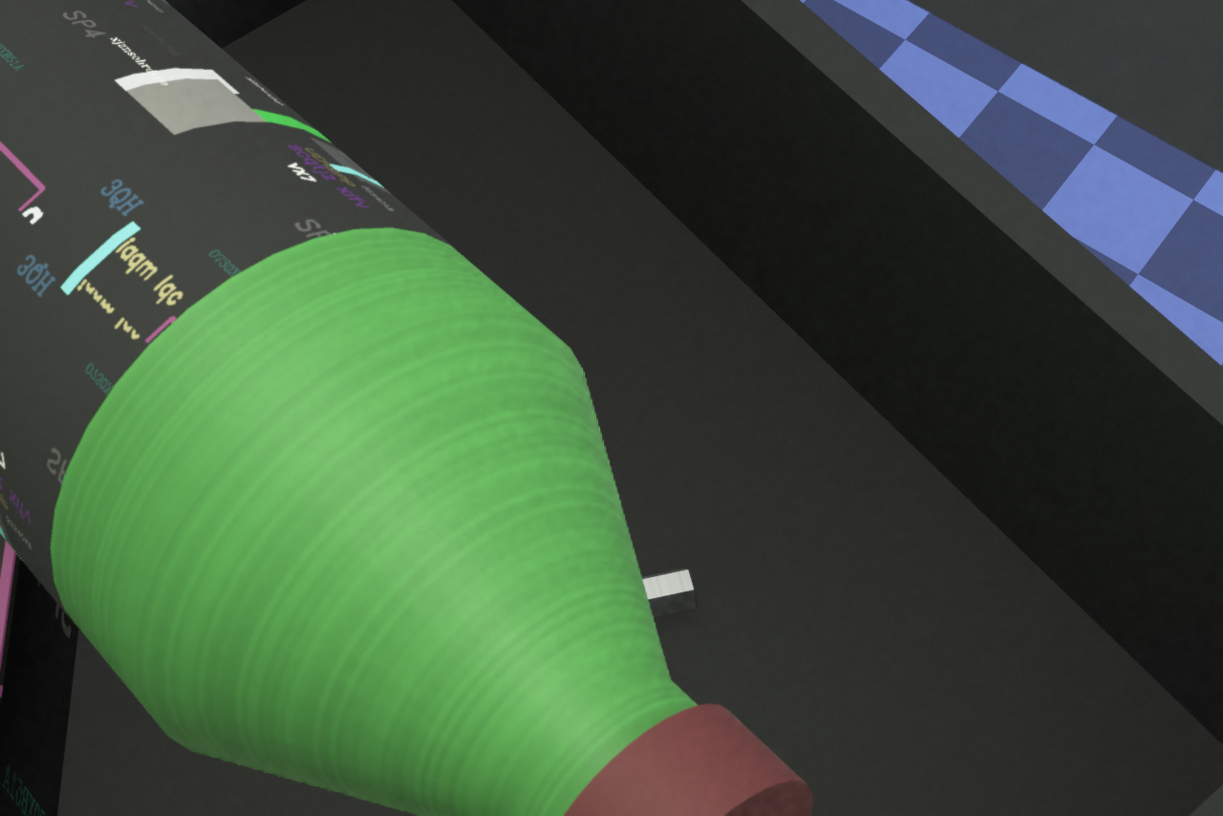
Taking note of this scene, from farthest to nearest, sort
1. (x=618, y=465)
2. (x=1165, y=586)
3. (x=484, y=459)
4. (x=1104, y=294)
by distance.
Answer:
(x=618, y=465) > (x=1165, y=586) > (x=1104, y=294) > (x=484, y=459)

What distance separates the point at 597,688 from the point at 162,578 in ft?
0.165

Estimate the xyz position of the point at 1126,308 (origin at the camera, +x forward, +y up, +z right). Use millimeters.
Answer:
(286, 15, 77)

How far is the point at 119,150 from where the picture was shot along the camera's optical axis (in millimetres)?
239

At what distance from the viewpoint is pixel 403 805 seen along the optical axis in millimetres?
222

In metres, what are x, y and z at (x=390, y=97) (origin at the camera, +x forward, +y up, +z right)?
(0.396, 0.064, -0.046)

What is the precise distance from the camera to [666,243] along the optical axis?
0.379 metres

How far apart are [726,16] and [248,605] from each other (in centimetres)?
15.3

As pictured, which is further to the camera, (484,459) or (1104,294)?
(1104,294)

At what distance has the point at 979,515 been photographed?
0.349 meters

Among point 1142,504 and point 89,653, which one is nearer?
point 1142,504

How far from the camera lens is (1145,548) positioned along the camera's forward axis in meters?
0.312

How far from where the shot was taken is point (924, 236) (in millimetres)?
312

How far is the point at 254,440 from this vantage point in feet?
0.695

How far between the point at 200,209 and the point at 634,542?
13.4cm

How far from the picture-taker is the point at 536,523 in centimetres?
21.7

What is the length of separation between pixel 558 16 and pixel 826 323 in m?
0.081

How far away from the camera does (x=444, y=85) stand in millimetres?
398

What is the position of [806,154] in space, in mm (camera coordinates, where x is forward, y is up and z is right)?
(327, 43, 33)

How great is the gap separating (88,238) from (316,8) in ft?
0.616

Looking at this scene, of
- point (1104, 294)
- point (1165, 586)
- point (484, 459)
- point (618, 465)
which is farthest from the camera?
point (618, 465)

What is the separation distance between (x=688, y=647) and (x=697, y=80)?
101mm

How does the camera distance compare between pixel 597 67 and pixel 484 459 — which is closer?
pixel 484 459
